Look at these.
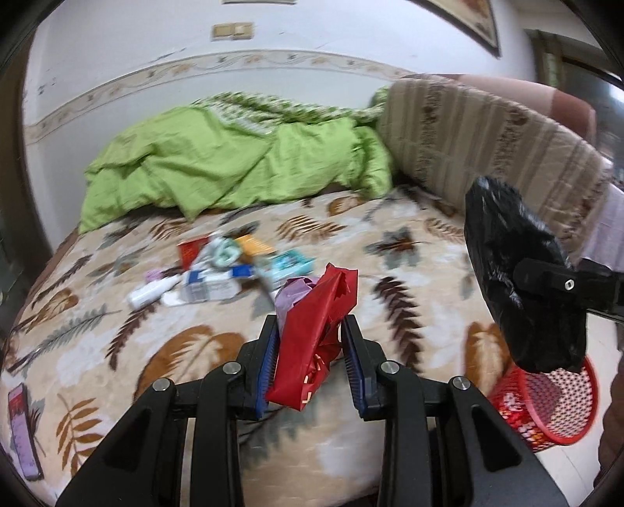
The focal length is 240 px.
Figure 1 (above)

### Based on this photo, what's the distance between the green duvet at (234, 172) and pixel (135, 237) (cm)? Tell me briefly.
Close to 32.2 cm.

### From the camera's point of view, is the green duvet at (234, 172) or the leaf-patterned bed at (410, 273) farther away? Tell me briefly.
Probably the green duvet.

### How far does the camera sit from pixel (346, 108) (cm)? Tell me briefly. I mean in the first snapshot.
78.3 cm, roughly.

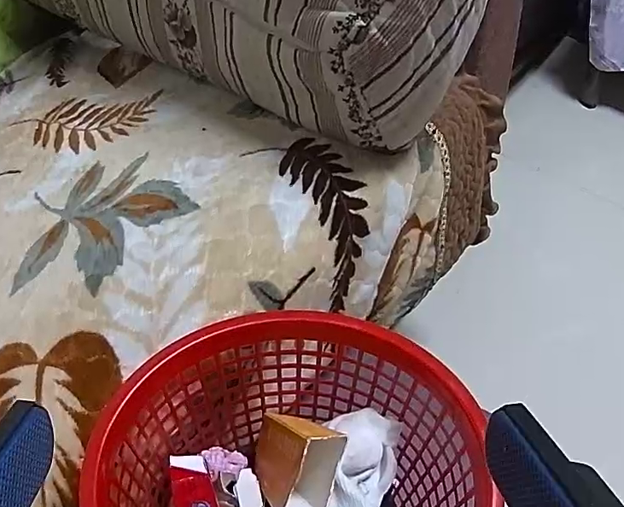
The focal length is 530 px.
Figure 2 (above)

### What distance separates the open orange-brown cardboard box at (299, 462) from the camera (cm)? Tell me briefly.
Depth: 25.2 cm.

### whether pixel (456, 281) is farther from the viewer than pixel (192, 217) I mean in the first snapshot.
No

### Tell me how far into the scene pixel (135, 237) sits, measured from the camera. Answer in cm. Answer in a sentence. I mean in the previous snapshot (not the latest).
It's 49.4 cm away.

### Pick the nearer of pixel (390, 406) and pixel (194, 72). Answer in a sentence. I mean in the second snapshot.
It's pixel (390, 406).

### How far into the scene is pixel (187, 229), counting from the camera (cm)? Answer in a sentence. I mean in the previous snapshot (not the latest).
It's roughly 53.5 cm from the lens.

